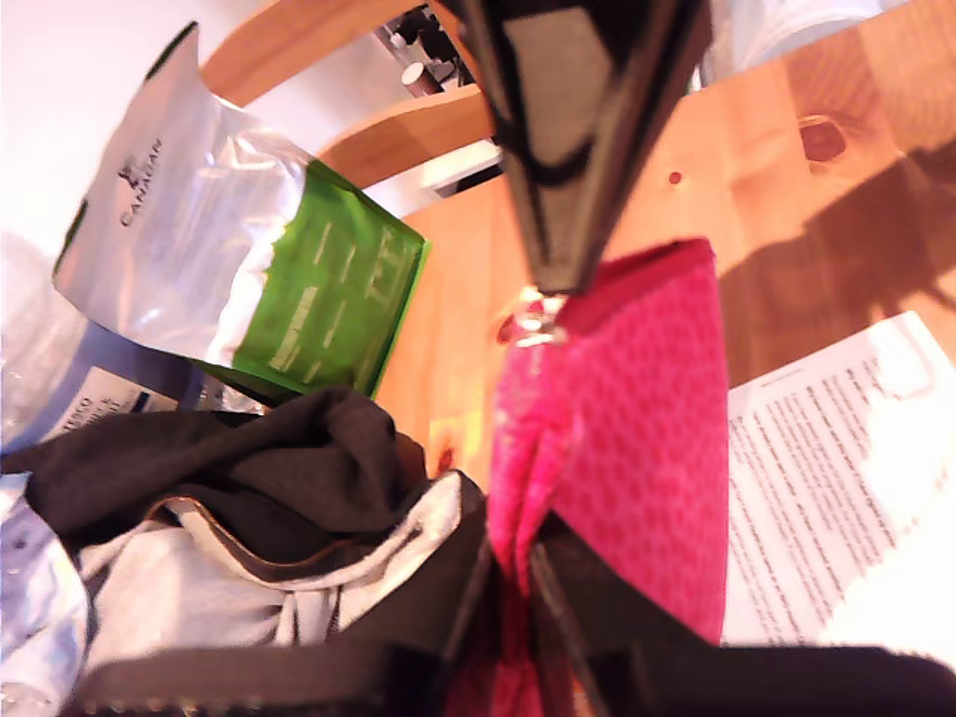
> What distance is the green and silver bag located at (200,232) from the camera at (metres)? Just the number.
0.460
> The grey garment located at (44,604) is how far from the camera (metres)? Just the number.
0.404
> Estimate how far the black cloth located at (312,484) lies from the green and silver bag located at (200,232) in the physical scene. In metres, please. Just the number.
0.187
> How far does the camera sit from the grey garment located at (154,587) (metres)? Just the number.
0.396
